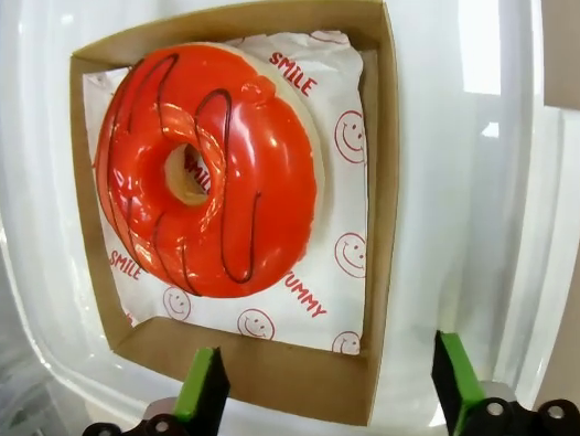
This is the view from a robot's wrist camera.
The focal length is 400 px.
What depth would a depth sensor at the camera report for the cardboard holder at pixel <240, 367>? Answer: 16.6 cm
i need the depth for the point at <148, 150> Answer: 13.0 cm
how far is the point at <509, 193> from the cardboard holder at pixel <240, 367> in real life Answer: 12.9 cm
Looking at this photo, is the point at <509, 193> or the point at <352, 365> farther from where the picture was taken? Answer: the point at <352, 365>
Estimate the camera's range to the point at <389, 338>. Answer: 15.4 cm
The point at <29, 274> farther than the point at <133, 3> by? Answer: 7.3 cm
